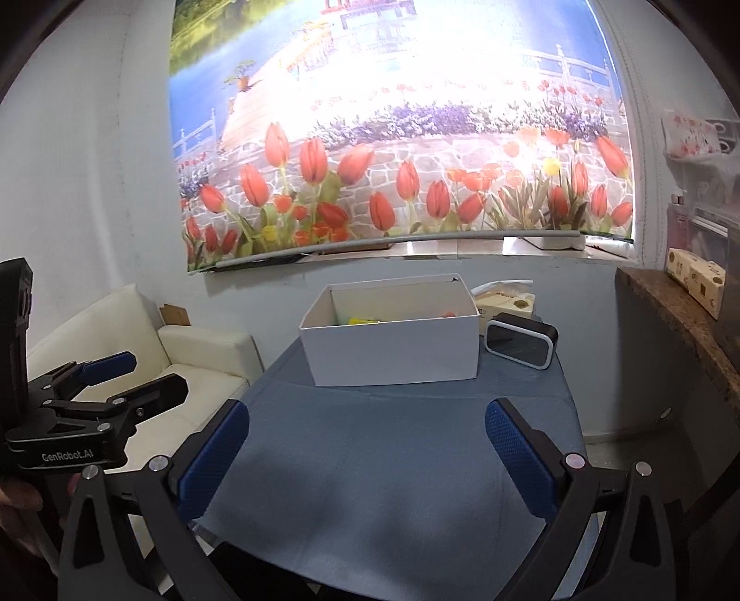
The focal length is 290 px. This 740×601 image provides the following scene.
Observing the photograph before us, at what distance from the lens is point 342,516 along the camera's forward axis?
26.8 cm

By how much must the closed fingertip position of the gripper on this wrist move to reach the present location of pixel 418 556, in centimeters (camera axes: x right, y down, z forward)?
(5.3, 20.5, 8.1)

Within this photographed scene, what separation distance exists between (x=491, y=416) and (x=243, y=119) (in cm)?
90.1

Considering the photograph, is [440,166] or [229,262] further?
[229,262]

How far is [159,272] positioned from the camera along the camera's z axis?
109.5cm

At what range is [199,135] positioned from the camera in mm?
674

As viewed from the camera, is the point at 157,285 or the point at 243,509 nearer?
the point at 243,509

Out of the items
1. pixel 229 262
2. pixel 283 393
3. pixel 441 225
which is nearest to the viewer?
pixel 283 393

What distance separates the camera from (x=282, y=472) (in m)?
0.333

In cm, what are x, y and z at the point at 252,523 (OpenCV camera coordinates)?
(-13.7, 24.8, 26.0)

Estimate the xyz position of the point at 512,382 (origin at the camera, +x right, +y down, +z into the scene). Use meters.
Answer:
(0.246, 0.105, 0.421)

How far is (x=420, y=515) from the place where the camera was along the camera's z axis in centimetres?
25.7

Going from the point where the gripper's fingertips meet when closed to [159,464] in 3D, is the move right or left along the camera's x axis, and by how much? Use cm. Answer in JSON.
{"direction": "left", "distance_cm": 6.2}

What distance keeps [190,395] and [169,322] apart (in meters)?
0.553

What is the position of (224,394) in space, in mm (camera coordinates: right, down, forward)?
(-518, 274, 931)

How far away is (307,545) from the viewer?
0.770ft

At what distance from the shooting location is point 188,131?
676 mm

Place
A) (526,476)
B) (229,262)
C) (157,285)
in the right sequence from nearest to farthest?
(526,476), (229,262), (157,285)

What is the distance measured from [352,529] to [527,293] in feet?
1.699

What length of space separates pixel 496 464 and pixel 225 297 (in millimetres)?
1035

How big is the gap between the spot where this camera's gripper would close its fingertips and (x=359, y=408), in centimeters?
32.1

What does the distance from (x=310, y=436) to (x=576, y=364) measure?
0.786m

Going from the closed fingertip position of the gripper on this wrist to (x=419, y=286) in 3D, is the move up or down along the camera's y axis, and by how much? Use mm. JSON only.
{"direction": "up", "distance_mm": 108}

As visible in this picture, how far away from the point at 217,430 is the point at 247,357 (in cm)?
102.8

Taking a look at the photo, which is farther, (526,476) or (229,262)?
(229,262)

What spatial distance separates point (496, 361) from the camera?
480 millimetres

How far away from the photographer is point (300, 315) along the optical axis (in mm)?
923
